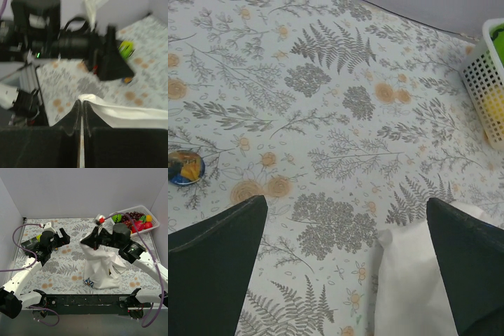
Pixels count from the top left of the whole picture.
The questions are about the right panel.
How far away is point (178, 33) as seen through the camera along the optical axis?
364 millimetres

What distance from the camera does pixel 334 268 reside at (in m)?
0.368

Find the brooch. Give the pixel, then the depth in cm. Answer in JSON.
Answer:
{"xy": [184, 168], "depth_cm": 32.2}

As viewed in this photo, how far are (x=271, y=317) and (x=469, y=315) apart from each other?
288 millimetres

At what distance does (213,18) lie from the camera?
38.9 cm

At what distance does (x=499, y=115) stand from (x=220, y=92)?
1.577ft

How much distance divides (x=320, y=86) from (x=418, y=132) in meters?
0.193

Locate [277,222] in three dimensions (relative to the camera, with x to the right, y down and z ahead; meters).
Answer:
(-0.074, 0.069, 0.354)

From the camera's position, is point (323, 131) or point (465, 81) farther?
point (465, 81)

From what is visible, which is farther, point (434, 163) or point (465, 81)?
point (465, 81)

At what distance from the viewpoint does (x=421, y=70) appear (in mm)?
530

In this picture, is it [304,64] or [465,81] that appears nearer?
[304,64]

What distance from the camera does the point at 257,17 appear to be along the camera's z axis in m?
0.416

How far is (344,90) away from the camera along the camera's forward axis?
0.446 meters

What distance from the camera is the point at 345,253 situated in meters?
0.378

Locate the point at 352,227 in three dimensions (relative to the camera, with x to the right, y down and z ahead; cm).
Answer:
(2.4, 8.5, 39.2)

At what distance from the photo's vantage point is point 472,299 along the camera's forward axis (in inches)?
3.69

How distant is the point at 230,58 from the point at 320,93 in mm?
133
